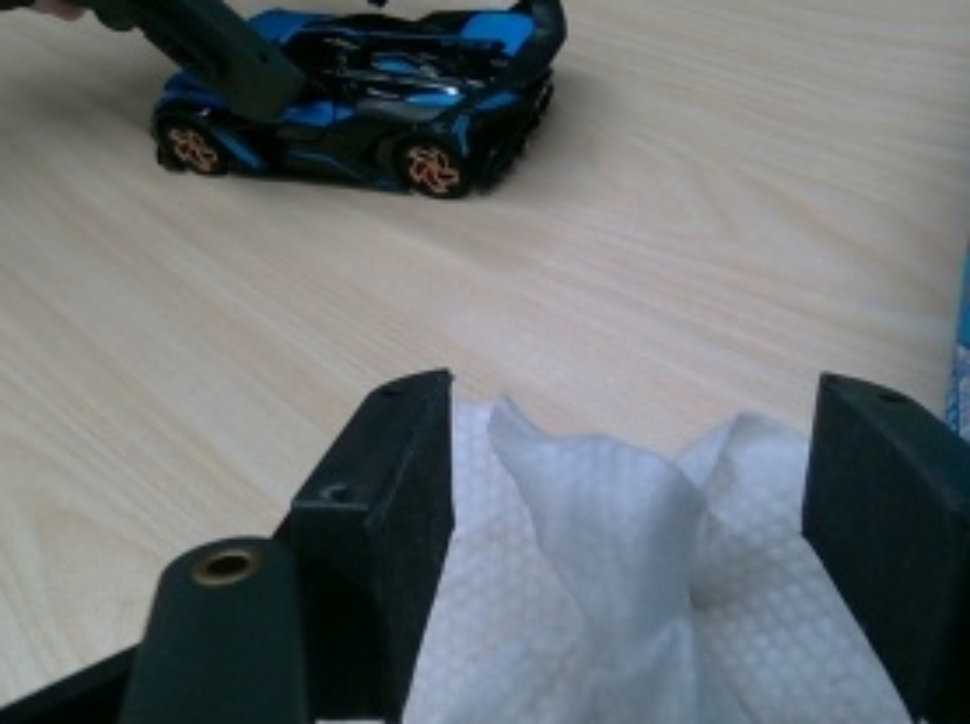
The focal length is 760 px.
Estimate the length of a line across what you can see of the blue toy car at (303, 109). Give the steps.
Actual span ≈ 13.2 cm
Edges: (151, 124), (552, 87)
Span in pixels = √((552 − 151)² + (124 − 87)²) = 403 px
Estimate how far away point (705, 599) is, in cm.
14.3
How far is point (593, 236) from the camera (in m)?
0.214
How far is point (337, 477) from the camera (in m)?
0.076
